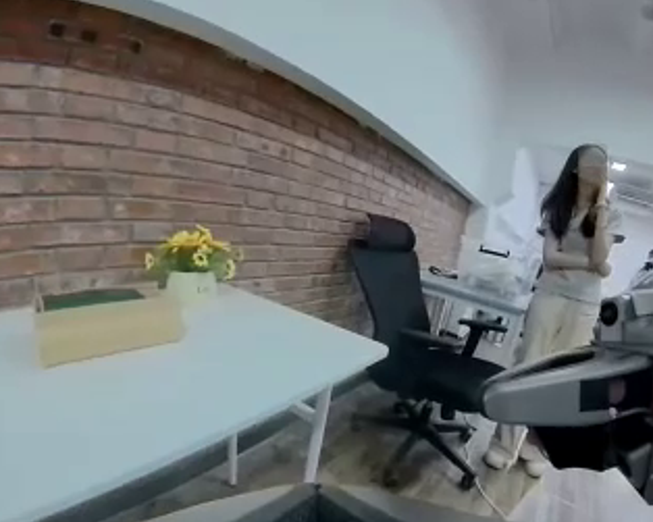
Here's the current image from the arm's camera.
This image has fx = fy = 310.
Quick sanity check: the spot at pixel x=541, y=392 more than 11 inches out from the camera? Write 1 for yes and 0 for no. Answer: 0
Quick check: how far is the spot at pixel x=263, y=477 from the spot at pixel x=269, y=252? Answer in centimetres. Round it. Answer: roughly 88 centimetres
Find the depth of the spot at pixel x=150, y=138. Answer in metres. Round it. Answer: It's roughly 0.74 metres from the lens.
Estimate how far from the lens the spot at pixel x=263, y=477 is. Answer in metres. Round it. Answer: About 1.02 metres from the camera.
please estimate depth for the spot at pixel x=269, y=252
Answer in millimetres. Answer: It's roughly 1121 millimetres from the lens.
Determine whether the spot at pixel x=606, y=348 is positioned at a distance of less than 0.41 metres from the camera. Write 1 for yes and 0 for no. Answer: 1
